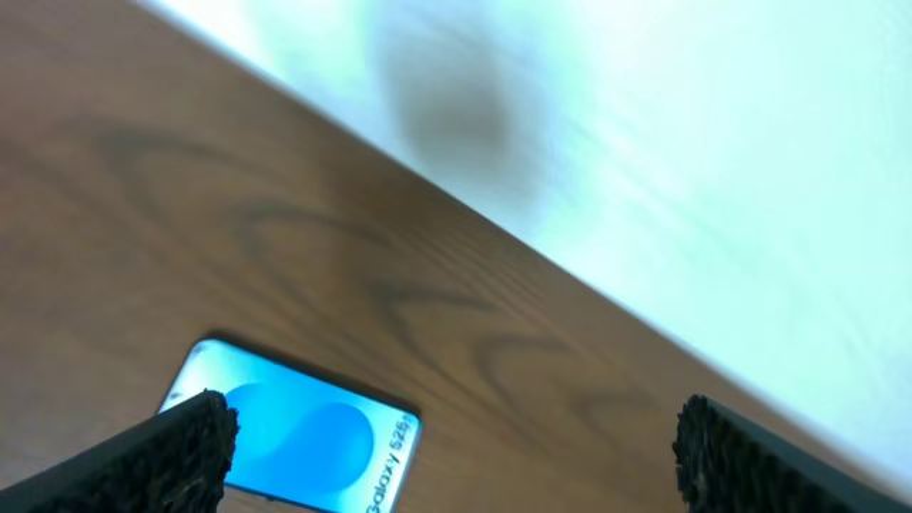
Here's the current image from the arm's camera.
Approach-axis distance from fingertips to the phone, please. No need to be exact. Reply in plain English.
The approach-axis offset between the TCP and the phone is 0.14 m.
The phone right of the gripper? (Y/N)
N.
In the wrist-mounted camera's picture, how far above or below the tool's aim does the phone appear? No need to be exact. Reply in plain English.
The up/down move of the end effector in its own frame that lines it up with the phone is 0.16 m down.
